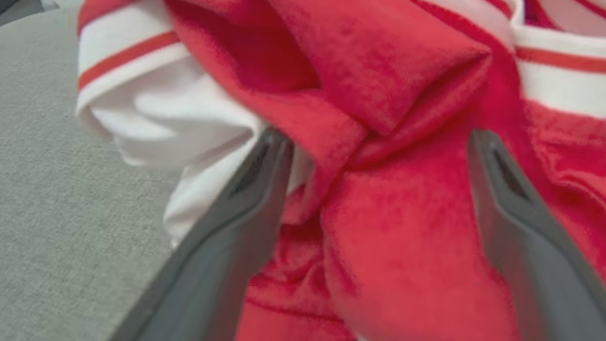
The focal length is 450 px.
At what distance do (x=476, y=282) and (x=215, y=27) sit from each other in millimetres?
80

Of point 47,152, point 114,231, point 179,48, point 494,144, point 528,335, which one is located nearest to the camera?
point 528,335

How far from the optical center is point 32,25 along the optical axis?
51.0cm

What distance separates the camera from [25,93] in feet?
1.14

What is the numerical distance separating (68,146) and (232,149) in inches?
7.53

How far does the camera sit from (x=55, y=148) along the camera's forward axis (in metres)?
0.27

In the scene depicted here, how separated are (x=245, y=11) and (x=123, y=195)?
146 millimetres

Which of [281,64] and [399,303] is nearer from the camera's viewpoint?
[399,303]

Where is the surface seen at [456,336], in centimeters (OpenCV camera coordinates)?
(2.7, 2.9, 7.8)

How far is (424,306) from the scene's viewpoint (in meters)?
0.08

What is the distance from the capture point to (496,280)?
81mm

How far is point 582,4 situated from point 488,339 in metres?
0.10

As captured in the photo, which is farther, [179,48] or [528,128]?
[179,48]

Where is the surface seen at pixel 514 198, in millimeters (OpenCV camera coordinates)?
(39, 6, 79)

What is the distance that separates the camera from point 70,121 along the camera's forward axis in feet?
0.95

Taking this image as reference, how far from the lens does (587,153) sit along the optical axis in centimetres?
8.5

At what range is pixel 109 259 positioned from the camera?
19.6cm

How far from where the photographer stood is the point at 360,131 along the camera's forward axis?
10.3 centimetres

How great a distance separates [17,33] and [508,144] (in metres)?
0.55

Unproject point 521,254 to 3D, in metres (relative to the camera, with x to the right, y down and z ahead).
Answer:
(0.036, 0.014, 0.071)

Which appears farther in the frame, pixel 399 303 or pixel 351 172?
pixel 351 172

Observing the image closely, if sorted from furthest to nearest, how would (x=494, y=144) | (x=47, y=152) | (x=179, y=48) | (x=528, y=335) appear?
(x=47, y=152) → (x=179, y=48) → (x=494, y=144) → (x=528, y=335)

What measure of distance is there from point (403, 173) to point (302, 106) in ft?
0.09
